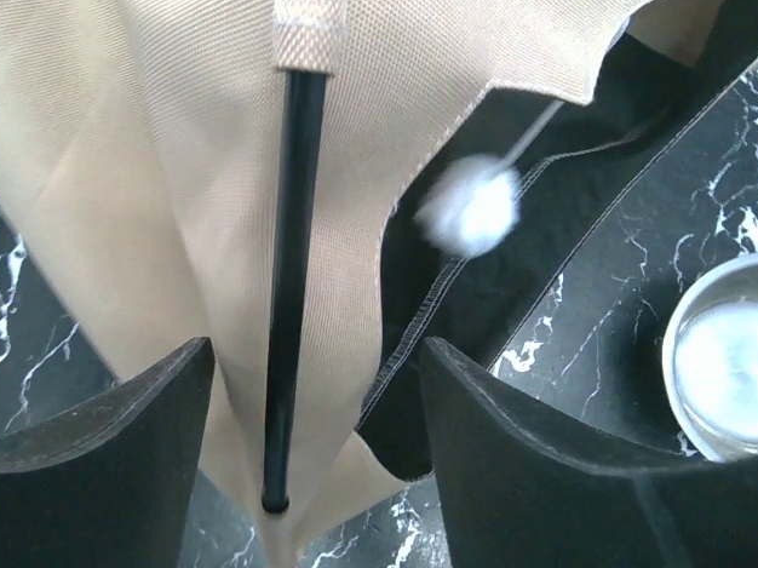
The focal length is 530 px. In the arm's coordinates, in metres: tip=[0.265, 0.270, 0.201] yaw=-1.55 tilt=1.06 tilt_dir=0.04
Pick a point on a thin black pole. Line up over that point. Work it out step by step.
Thin black pole: pixel (304, 84)
Spot straight below the gripper: (316, 352)
Gap right in the image ≈ 0.000 m
Gap up in the image ≈ 0.043 m
Image right, in the arm's axes = (cos(yaw), sin(yaw)) = (cos(-1.55), sin(-1.55)) = (0.021, -1.000)
Image up, in the arm's axes = (-sin(yaw), cos(yaw)) = (1.000, 0.021)
Move = gap right * image right + gap up * image up = 0.000 * (0.021, -1.000) + 0.043 * (1.000, 0.021) = (0.043, 0.001) m
Goal = tip + move = (0.265, 0.270) + (0.043, 0.001) = (0.308, 0.271) m
Length of the move = sqrt(0.043^2 + 0.001^2) = 0.043 m
Lined up already (within 0.02 m)? 0.043 >= 0.02, so no
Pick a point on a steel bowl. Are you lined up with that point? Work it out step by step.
Steel bowl: pixel (750, 328)
Spot straight below the gripper: (316, 352)
Gap right in the image ≈ 0.260 m
Gap up in the image ≈ 0.027 m
Image right, in the arm's axes = (cos(yaw), sin(yaw)) = (cos(-1.55), sin(-1.55)) = (0.021, -1.000)
Image up, in the arm's axes = (-sin(yaw), cos(yaw)) = (1.000, 0.021)
Move = gap right * image right + gap up * image up = 0.260 * (0.021, -1.000) + 0.027 * (1.000, 0.021) = (0.032, -0.259) m
Goal = tip + move = (0.265, 0.270) + (0.032, -0.259) = (0.297, 0.011) m
Length of the move = sqrt(0.032^2 + (-0.259)^2) = 0.261 m
Lined up (within 0.02 m)? 0.261 >= 0.02, so no
